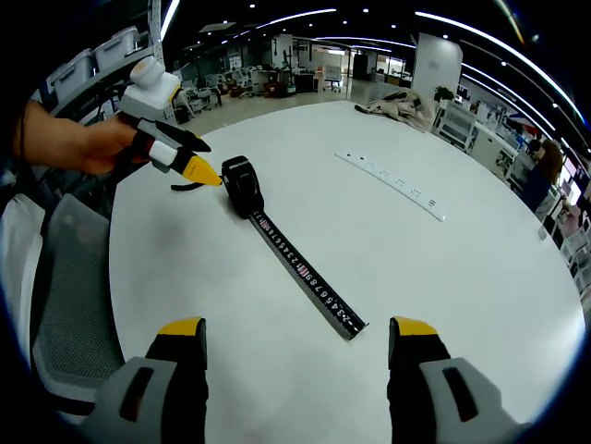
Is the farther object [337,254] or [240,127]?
[240,127]

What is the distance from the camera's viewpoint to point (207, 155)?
0.478m

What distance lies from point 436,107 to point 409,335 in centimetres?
113.0

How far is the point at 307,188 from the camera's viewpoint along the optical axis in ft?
1.202

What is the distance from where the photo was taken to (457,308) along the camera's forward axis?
0.200 meters

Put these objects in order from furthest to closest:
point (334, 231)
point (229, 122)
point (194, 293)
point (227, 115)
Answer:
point (227, 115) > point (229, 122) > point (334, 231) > point (194, 293)

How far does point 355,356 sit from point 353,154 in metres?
0.441

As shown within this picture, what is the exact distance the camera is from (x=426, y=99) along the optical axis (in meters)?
0.710

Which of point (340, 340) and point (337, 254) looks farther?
point (337, 254)

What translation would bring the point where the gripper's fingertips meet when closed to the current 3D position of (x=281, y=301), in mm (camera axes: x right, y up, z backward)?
(-26, -26, -101)

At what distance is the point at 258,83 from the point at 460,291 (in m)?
5.439

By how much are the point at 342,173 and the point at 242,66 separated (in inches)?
225.39

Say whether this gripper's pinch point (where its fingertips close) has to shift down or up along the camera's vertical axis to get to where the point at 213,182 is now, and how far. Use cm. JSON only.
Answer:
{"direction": "up", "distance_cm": 11.4}

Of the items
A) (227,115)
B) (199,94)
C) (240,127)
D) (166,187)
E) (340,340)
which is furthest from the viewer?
(199,94)

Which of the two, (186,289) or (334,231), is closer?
(186,289)

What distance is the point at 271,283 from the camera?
0.242 meters

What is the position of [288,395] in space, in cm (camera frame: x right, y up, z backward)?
(-1.1, -17.6, -15.1)

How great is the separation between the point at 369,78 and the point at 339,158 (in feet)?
20.881

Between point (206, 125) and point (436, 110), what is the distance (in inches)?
131.73

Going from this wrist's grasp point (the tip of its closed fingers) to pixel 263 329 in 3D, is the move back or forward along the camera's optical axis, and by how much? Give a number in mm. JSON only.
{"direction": "forward", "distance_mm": 77}

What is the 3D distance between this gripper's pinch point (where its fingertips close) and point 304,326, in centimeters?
9.5

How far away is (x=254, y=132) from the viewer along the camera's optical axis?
567 millimetres

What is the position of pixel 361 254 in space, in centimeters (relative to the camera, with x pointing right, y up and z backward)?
(8.9, -3.7, -26.9)

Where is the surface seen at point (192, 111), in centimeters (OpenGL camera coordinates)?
(-245.4, 269.8, -341.1)

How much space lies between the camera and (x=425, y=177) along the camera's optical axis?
0.412 m

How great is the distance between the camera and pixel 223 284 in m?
0.239

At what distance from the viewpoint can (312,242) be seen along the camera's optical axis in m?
0.284
